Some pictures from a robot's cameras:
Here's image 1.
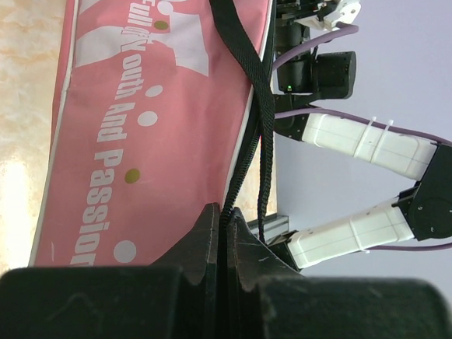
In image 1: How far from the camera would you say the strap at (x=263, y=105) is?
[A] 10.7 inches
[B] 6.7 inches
[B]
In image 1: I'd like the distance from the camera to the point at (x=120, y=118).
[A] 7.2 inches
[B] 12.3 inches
[A]
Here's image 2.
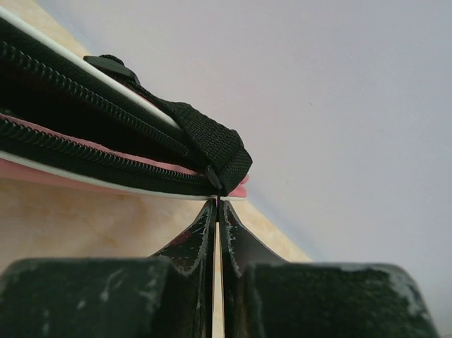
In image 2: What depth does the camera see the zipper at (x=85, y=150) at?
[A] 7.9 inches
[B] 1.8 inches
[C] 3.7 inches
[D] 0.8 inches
[C]
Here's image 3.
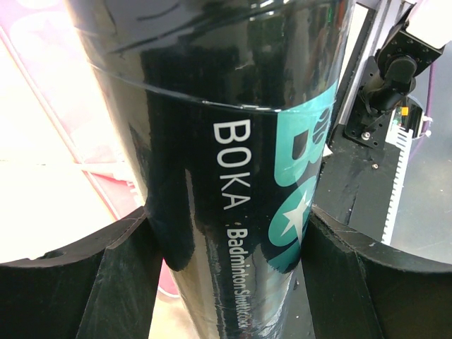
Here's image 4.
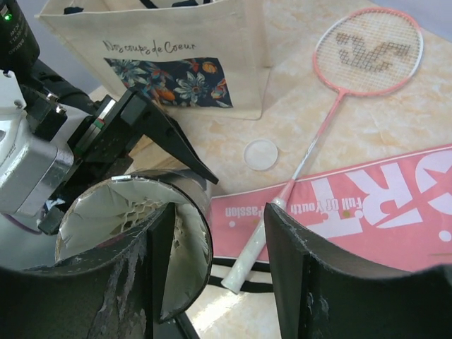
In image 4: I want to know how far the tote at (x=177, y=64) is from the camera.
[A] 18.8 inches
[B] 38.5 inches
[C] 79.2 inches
[A]
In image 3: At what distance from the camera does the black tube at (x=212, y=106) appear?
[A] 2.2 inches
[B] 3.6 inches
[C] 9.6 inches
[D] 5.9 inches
[A]
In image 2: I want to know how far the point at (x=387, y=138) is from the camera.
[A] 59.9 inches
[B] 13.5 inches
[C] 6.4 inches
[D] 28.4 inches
[B]
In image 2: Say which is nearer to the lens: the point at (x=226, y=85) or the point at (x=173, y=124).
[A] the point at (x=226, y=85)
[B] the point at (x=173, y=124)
[B]
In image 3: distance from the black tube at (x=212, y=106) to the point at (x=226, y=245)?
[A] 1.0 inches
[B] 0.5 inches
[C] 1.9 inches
[C]
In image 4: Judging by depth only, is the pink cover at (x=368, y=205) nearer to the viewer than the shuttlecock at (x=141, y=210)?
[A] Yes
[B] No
[B]
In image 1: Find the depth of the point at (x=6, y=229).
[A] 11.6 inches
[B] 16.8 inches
[A]
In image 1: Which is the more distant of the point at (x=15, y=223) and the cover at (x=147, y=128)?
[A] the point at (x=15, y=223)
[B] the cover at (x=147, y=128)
[A]
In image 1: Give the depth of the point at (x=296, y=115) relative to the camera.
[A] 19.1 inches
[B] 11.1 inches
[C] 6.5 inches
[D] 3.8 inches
[A]
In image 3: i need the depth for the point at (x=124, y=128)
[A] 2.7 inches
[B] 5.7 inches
[A]
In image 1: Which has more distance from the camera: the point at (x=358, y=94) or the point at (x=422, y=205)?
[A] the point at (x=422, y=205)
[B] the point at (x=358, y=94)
[B]
